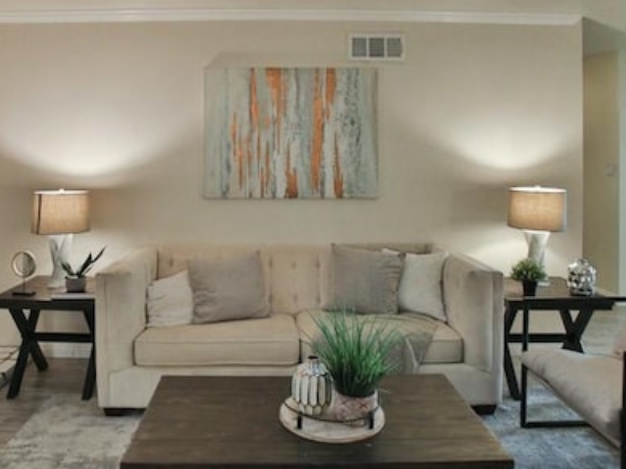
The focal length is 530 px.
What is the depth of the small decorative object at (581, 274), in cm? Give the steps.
Endpoints: (582, 258), (582, 295)
True size ~ 22.3 cm
Size in the image = 295 - 258 = 37 px
Distance from the camera = focal length * true size / size in the image = 530 * 22.3 / 37 = 319.4 cm
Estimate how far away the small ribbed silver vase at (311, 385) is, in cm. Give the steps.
Endpoints: (311, 355), (311, 416)
True size ~ 21.5 cm
Size in the image = 416 - 355 = 61 px
Distance from the camera = focal length * true size / size in the image = 530 * 21.5 / 61 = 186.8 cm
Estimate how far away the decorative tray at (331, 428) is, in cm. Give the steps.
Endpoints: (278, 420), (384, 427)
True size ~ 37.2 cm
Size in the image = sqrt((384 - 278)**2 + (427 - 420)**2) = 106 px
Distance from the camera = focal length * true size / size in the image = 530 * 37.2 / 106 = 186.0 cm
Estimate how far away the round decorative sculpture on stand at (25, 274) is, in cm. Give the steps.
Endpoints: (23, 250), (23, 296)
True size ~ 29.2 cm
Size in the image = 296 - 250 = 46 px
Distance from the camera = focal length * true size / size in the image = 530 * 29.2 / 46 = 336.4 cm
